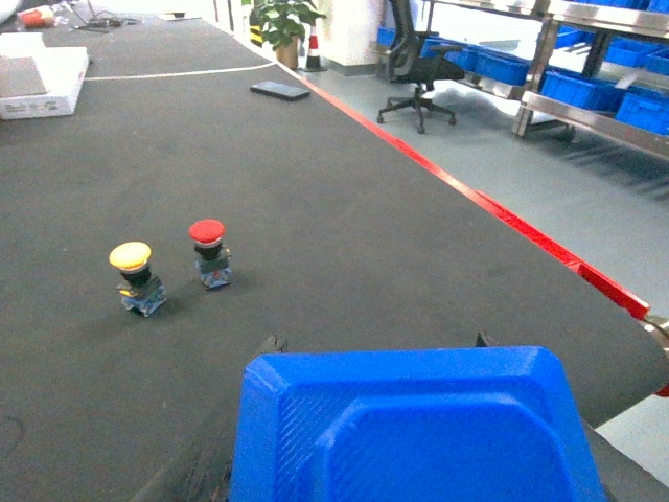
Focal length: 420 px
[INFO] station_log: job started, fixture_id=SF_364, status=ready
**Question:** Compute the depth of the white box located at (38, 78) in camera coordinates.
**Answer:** About 37.3 in.

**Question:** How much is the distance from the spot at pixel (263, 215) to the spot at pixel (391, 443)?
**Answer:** About 24.6 in.

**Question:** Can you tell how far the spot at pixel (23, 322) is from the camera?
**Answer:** About 18.2 in.

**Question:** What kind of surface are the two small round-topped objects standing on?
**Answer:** A dark tabletop

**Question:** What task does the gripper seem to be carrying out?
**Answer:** Moving a blue bin or tray

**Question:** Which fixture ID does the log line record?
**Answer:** The log line records fixture ID SF_364.

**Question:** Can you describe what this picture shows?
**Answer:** A blue plastic container is close to the camera over a dark table holding a yellow-topped and a red-topped button-like part, with an office chair, a potted plant and racks of blue bins in the background.

